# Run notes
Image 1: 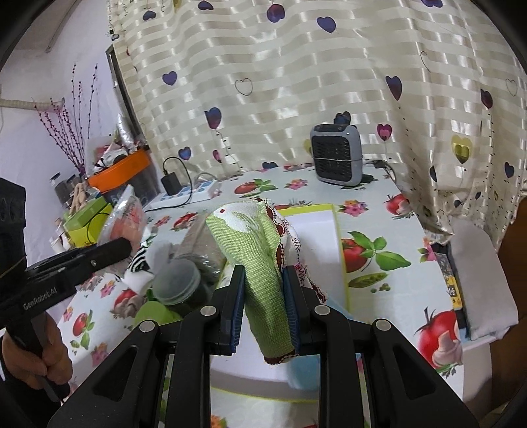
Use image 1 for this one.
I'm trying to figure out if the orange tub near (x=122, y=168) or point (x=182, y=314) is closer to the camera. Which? Point (x=182, y=314) is in front.
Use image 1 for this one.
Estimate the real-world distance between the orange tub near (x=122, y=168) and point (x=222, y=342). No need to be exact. About 72 centimeters apart.
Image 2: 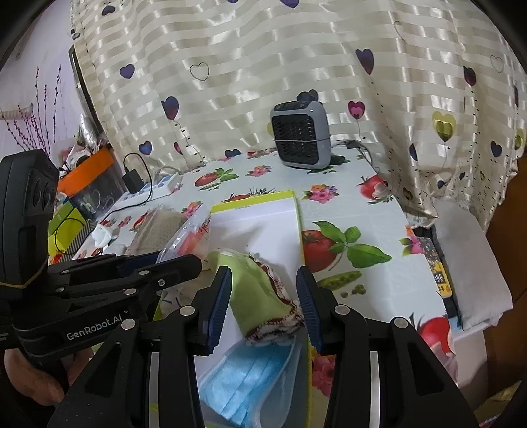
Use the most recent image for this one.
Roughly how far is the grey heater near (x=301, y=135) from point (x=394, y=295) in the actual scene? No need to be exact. Around 29 centimeters.
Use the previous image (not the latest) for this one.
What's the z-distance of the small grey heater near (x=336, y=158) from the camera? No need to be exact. Close to 38 centimeters.
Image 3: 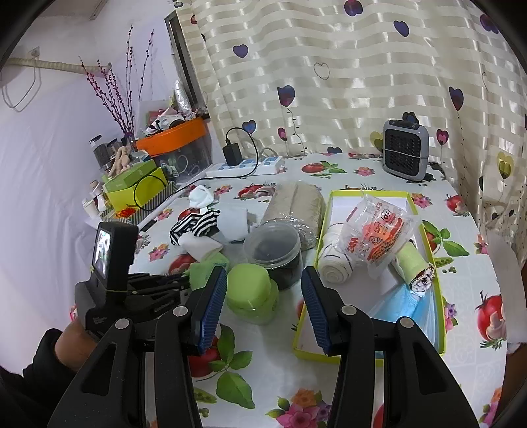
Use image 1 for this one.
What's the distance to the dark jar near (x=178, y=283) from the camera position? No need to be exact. Estimated at 22 centimeters.
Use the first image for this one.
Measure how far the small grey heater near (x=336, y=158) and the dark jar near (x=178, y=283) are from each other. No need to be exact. The distance is about 36 centimeters.
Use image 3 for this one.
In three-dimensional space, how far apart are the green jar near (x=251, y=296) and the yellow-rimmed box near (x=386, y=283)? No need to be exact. Just about 16 centimeters.
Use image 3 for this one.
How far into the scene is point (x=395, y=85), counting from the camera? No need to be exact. Around 35 centimeters.
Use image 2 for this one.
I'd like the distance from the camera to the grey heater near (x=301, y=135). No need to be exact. Around 33 centimeters.
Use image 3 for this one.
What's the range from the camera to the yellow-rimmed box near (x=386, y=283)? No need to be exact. Somewhere near 21 centimeters.
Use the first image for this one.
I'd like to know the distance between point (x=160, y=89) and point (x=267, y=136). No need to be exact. It's about 39 centimeters.
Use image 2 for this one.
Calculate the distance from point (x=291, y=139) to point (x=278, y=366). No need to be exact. I'd say 35 centimeters.
